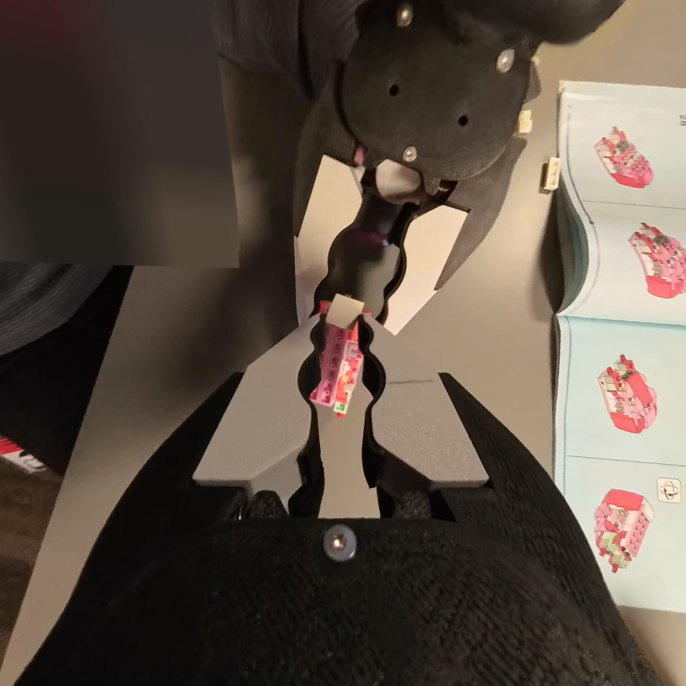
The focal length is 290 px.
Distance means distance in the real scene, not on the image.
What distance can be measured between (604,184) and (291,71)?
24.7 centimetres

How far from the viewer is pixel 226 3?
0.200 m

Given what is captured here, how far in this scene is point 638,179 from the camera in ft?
0.729

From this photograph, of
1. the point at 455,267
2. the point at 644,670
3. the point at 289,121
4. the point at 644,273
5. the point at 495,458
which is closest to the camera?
the point at 644,670

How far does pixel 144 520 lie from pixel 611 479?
279 millimetres

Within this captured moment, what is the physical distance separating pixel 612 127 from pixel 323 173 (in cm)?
25.9

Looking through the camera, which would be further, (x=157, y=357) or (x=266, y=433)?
(x=157, y=357)

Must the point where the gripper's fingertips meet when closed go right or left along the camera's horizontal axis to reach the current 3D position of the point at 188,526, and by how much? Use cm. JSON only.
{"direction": "left", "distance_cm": 3.0}

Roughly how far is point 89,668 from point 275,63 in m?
0.308

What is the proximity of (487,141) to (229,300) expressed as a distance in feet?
0.610

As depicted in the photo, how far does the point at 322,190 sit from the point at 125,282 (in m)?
0.296

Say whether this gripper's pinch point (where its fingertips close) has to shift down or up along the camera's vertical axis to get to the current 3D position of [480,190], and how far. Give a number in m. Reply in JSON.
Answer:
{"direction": "up", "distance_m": 0.056}

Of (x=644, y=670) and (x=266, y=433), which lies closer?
(x=644, y=670)

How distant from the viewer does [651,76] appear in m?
0.233

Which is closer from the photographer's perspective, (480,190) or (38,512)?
(480,190)

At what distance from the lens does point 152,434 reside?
21.2 cm

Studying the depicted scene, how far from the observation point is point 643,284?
0.190m

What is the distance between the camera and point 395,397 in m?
0.086

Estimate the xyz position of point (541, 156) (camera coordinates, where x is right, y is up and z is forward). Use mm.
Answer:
(157, 148, 228)

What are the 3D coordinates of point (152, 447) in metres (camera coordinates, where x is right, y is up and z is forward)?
(-0.140, -0.077, 0.211)

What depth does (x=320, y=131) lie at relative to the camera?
0.128 metres

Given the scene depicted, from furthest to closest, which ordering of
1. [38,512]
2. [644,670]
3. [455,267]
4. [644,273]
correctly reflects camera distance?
1. [38,512]
2. [644,273]
3. [455,267]
4. [644,670]

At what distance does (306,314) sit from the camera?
0.581 feet

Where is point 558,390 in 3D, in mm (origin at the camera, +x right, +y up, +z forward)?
(156, -34, 208)

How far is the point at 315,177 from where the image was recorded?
0.452ft

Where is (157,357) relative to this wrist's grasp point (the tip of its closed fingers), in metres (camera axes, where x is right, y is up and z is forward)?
(-0.140, -0.024, 0.064)

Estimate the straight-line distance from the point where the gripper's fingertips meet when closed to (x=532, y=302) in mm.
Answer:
158
